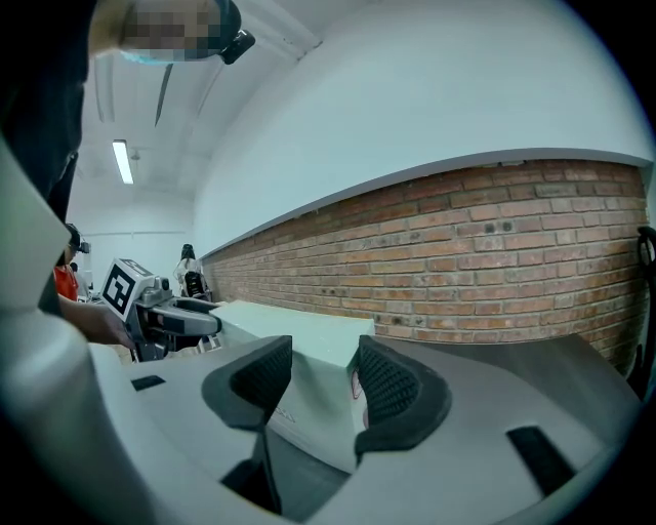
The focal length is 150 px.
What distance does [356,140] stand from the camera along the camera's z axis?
0.547m

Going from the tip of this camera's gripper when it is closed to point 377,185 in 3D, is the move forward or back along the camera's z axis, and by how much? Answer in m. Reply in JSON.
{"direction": "forward", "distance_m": 0.465}

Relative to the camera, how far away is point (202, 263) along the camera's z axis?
301.3 cm

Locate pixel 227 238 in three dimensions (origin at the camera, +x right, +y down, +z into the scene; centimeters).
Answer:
(-106.0, -21.7, 145.9)

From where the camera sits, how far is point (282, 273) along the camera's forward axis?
110.2 centimetres

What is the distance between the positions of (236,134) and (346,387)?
89.47 inches

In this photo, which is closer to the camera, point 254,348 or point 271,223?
point 254,348

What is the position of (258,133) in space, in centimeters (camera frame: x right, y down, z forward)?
(-57.8, -105.2, 102.8)

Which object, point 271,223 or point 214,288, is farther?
point 214,288

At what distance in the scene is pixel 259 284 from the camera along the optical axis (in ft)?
4.330

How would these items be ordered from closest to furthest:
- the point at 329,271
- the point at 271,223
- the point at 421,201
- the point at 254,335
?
the point at 254,335 → the point at 421,201 → the point at 329,271 → the point at 271,223

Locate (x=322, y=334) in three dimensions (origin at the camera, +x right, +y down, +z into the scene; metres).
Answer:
(-0.004, 0.056, 0.107)

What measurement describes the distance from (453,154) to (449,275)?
0.426 metres

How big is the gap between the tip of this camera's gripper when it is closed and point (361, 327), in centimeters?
3.3

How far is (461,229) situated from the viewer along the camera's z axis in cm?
46.4

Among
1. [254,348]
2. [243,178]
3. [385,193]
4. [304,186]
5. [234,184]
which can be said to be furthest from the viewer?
[234,184]

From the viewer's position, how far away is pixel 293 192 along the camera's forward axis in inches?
30.94

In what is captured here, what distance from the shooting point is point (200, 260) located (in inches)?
112.33

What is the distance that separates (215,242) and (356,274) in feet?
6.187

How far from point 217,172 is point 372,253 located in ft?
7.710

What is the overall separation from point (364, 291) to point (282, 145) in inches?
39.52

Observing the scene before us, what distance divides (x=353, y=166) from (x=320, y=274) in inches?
22.76

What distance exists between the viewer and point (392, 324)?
0.646m

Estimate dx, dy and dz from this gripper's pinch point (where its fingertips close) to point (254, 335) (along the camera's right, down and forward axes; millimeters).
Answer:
(-56, 13, 12)

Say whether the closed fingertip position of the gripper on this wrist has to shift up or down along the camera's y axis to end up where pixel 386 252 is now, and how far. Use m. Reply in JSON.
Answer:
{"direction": "up", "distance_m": 0.080}

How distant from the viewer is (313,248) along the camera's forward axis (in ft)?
2.974
